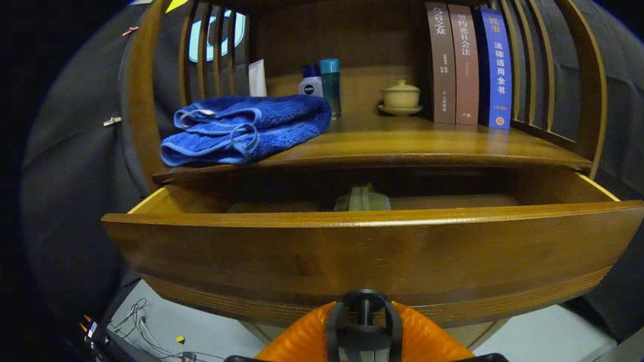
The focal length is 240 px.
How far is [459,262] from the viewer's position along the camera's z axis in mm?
106

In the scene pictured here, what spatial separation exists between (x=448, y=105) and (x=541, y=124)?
15.6 centimetres

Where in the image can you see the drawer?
(369,251)

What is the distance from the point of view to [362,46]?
1.425 feet

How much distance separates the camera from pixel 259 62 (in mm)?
412

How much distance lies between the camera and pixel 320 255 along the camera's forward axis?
0.120m

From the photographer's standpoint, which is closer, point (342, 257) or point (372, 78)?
point (342, 257)

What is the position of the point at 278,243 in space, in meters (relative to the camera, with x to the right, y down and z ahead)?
(-0.024, 0.037, 0.122)

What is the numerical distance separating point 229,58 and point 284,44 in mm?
140

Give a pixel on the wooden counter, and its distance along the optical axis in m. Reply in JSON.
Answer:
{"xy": [405, 146], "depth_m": 0.207}

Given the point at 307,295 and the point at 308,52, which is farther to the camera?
the point at 308,52

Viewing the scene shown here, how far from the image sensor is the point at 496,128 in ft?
0.943

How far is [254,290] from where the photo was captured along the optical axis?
145mm

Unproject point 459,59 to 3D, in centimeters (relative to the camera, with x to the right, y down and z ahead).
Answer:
(19.7, -22.9, 27.9)

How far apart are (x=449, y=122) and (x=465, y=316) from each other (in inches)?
12.79

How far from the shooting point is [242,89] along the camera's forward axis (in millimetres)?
459

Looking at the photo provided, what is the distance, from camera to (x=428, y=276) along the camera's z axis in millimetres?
113

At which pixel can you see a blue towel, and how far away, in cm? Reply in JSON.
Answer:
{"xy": [245, 129], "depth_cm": 21.1}

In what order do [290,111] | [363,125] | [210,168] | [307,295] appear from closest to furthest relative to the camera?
[307,295]
[210,168]
[290,111]
[363,125]

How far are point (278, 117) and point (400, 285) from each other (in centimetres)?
21.2
